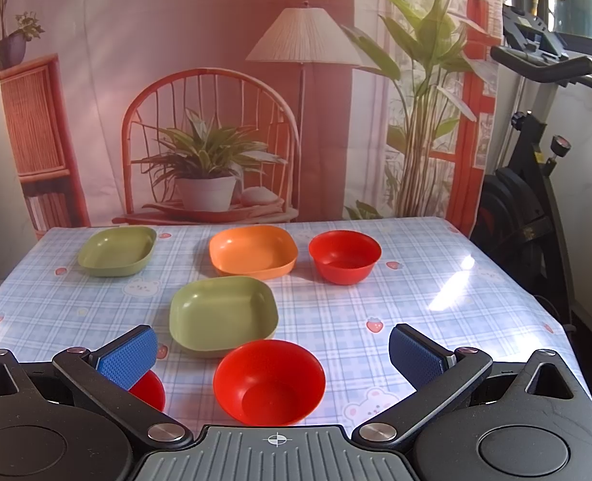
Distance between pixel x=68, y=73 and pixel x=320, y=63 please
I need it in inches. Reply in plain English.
The straight-line distance between pixel x=68, y=73 and pixel x=320, y=63 is 22.6 in.
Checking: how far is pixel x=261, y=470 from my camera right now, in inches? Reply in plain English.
In this image, the depth of pixel x=261, y=470 is roughly 1.9 in.
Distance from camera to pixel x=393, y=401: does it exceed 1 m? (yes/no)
no
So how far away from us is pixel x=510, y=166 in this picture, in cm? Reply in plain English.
The z-distance from the camera to pixel x=510, y=166 is 90.5 cm.
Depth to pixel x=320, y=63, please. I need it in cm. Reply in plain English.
From the lens, pixel x=320, y=63 is about 70.5 cm away.
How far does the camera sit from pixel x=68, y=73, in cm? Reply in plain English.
The z-distance from the camera to pixel x=68, y=73 is 63.4 cm.
